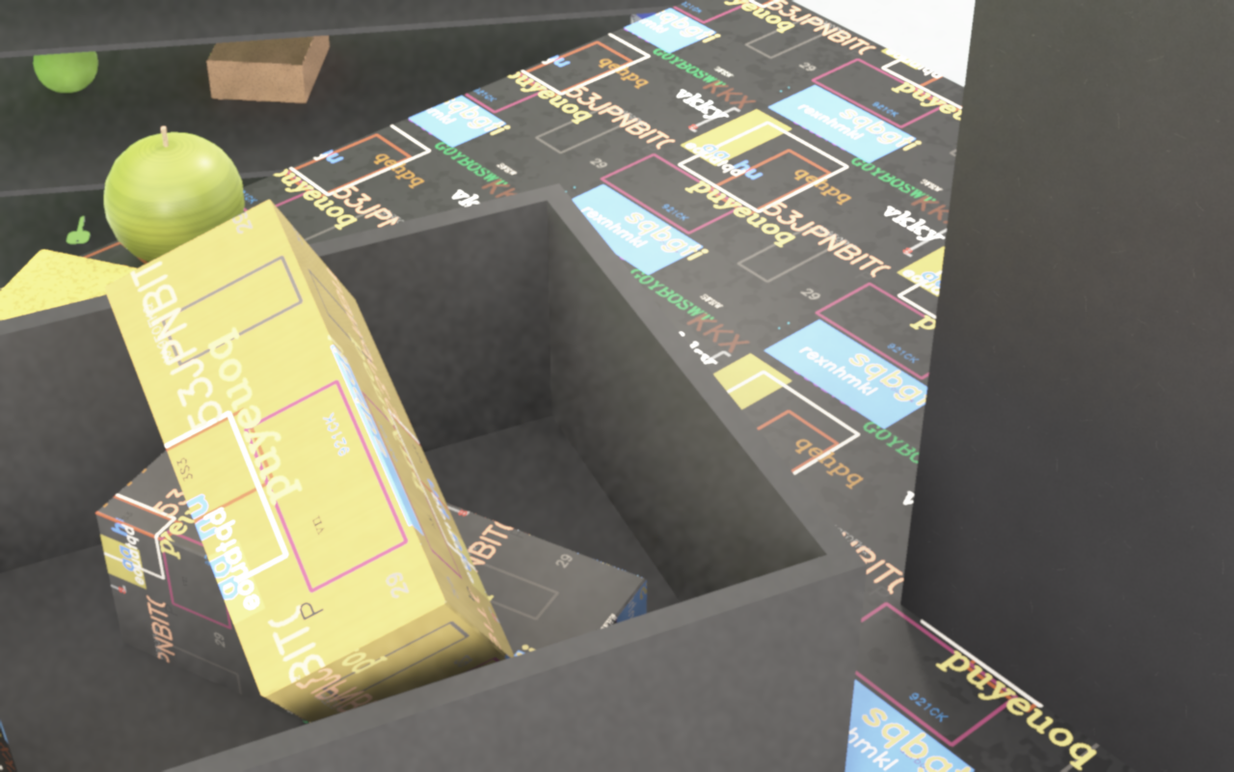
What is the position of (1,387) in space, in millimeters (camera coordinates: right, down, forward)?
(-241, 1, 796)

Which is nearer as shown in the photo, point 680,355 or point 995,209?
point 995,209

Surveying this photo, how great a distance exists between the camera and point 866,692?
800 mm

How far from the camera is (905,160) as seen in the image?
110.9 centimetres

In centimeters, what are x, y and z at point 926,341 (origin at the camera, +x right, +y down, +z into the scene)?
(14.9, -2.2, 98.1)

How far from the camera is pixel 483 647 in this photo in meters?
0.679

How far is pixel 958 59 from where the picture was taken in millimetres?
2737

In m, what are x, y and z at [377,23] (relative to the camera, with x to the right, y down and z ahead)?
(-0.249, -0.376, 2.110)

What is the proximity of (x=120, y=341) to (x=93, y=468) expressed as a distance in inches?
2.47

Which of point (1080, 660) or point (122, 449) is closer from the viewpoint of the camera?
point (1080, 660)

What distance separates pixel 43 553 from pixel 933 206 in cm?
49.2

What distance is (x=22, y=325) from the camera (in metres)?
0.787

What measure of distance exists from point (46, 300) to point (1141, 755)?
1.769ft

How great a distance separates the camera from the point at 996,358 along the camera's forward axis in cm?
73.2

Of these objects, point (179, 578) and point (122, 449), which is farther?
point (122, 449)

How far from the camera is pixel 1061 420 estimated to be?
0.720 meters

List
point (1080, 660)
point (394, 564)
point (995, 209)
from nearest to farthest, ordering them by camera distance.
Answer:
point (394, 564) → point (995, 209) → point (1080, 660)

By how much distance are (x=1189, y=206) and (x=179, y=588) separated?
39.4 cm

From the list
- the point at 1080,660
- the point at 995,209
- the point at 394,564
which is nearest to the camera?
the point at 394,564

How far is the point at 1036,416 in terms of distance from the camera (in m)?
0.729

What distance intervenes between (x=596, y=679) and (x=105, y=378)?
0.890 feet

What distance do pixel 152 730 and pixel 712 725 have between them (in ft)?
0.745

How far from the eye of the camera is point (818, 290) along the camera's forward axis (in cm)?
101.3
